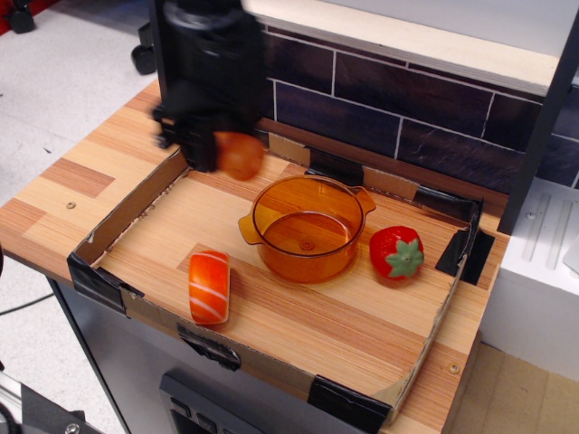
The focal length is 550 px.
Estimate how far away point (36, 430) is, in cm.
25.6
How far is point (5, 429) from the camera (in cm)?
25.7
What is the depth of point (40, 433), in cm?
25.5
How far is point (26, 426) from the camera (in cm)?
25.8
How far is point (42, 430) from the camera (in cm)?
25.6
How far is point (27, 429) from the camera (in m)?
0.257
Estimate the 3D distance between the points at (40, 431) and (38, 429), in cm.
0.1
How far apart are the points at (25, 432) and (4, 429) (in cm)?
1.1
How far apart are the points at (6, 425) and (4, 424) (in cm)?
0.1
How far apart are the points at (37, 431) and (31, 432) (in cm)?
0.3
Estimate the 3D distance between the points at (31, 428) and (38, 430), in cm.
0.4
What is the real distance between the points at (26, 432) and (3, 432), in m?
0.011
